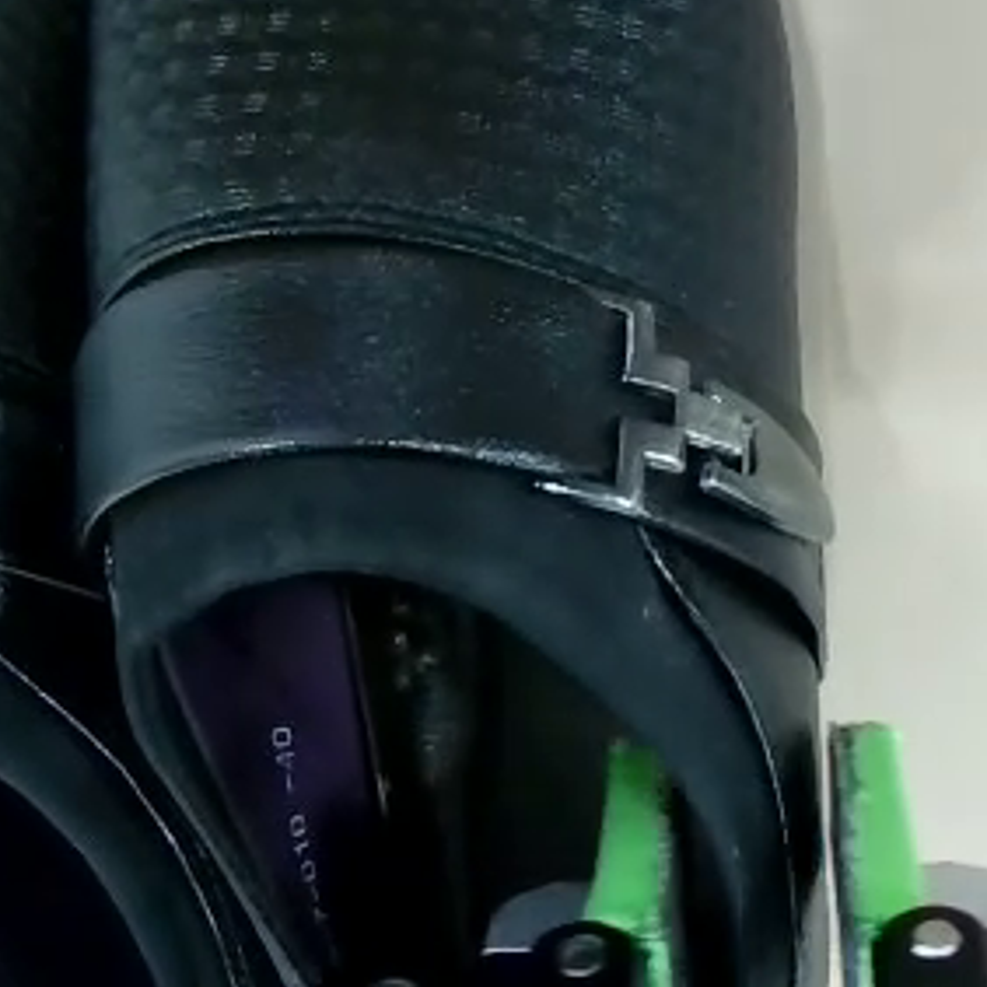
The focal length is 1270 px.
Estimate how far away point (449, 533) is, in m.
0.116
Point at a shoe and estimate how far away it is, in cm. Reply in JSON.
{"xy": [453, 467], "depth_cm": 11.8}
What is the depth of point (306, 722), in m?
0.137
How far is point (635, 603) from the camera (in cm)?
11.9
